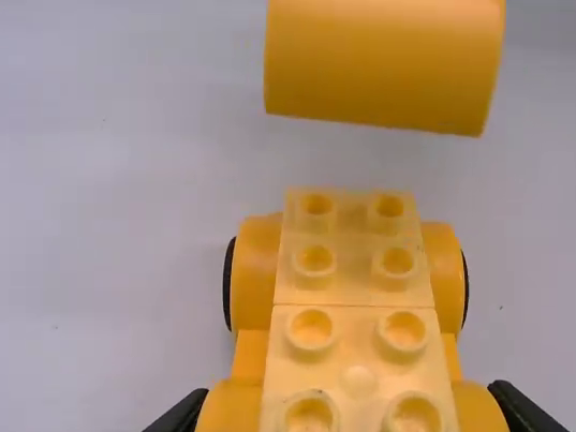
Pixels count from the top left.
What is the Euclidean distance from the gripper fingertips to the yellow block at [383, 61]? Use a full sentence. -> The Euclidean distance from the gripper fingertips to the yellow block at [383, 61] is 7.2 cm.
